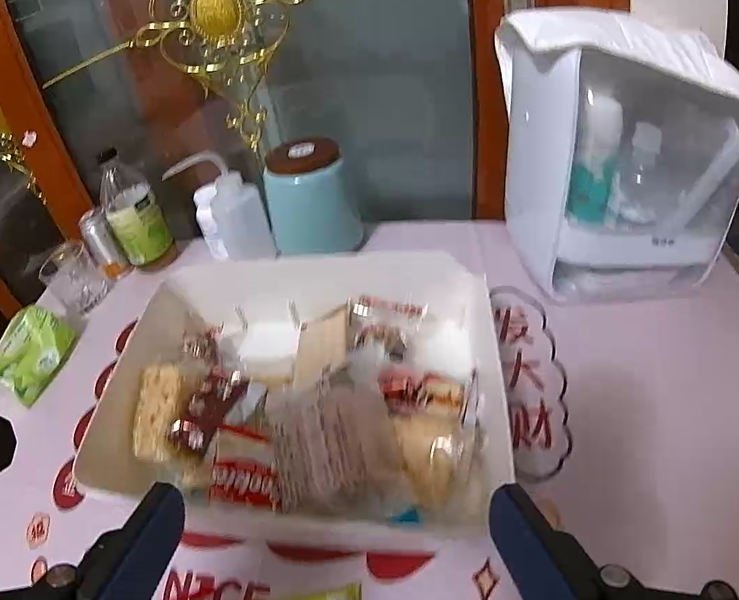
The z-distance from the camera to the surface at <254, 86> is 19.1 inches.
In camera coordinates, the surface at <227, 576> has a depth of 10.3 inches.
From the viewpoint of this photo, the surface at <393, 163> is 22.4 inches away.
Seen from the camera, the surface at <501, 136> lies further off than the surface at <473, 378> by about 6.1 inches.
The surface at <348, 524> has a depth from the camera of 8.3 inches.
